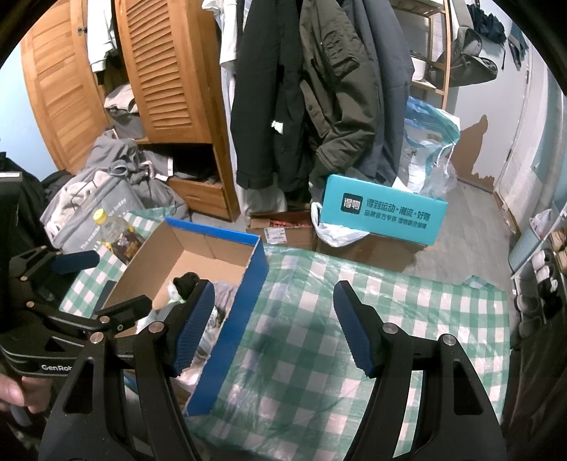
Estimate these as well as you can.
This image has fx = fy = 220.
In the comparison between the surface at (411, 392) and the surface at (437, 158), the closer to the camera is the surface at (411, 392).
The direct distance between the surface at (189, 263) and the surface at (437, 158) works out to sixty-five centimetres.
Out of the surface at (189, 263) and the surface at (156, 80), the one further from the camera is the surface at (156, 80).
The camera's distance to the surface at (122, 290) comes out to thirty-three centimetres.
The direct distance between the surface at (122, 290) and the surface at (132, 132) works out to ninety-seven centimetres.
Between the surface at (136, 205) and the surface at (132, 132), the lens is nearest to the surface at (136, 205).
